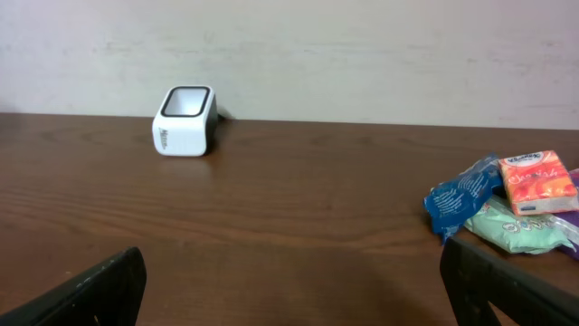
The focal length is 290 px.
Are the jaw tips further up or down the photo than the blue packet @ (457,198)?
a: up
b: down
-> b
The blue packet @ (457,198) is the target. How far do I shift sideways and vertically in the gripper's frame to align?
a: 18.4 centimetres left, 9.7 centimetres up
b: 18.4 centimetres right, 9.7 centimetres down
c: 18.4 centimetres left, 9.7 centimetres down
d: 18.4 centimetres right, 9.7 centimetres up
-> b
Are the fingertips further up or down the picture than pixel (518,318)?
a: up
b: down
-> a
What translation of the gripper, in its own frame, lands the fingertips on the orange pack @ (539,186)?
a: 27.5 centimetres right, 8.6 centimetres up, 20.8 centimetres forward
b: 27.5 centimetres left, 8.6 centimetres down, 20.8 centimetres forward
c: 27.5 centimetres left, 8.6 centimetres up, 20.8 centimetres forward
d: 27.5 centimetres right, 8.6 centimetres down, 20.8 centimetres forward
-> d
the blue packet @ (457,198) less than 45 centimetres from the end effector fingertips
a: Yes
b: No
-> a
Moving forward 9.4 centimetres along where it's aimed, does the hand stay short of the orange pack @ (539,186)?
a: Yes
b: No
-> a
